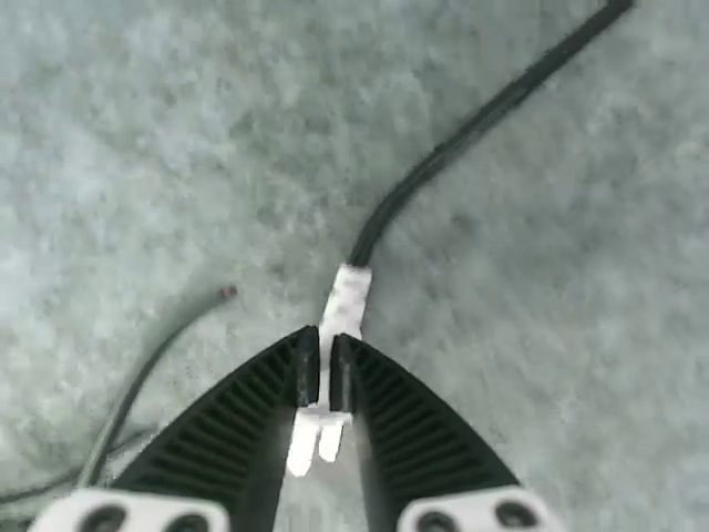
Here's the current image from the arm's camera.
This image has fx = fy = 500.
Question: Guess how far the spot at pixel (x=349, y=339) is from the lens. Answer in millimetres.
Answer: Its depth is about 125 millimetres.

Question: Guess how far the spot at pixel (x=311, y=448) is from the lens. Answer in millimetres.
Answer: Its depth is about 142 millimetres.

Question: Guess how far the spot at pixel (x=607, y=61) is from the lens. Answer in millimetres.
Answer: Its depth is about 104 millimetres.

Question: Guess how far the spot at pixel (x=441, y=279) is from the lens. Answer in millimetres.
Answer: Its depth is about 123 millimetres.

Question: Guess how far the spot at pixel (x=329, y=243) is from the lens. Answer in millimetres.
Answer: Its depth is about 122 millimetres.

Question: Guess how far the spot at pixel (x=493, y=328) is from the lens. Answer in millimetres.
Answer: Its depth is about 127 millimetres.

